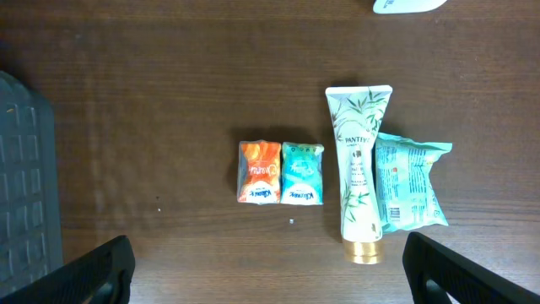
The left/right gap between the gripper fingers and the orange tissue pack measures 1.4cm left.
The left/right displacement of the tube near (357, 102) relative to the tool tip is 10.1cm right.
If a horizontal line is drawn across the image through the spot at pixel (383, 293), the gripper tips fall above it.
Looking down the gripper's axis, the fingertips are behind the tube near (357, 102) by 24.4cm.
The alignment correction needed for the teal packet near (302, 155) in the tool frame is 3.7cm right and 7.4cm down.
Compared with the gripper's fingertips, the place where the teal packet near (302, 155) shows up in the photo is higher.
